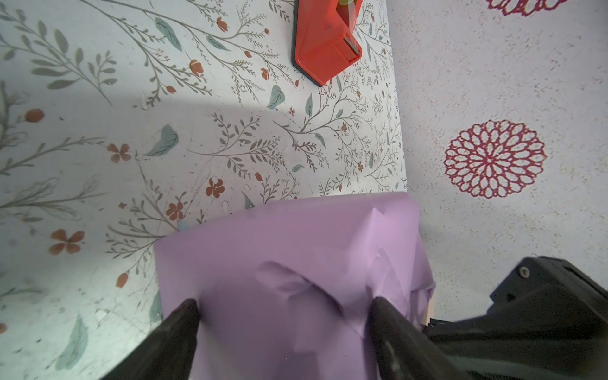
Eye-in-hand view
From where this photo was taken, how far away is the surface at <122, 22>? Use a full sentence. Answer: The depth at the surface at <122, 22> is 6 inches.
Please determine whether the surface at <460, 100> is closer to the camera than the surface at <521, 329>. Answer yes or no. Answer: No
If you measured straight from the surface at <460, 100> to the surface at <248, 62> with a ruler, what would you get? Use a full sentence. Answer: The distance from the surface at <460, 100> to the surface at <248, 62> is 22 inches.
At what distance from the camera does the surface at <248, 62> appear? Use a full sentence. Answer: The surface at <248, 62> sits 8 inches from the camera.
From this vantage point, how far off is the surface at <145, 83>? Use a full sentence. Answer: The distance from the camera to the surface at <145, 83> comes out to 6 inches.
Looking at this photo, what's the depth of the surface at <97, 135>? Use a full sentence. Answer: From where the picture was taken, the surface at <97, 135> is about 5 inches away.
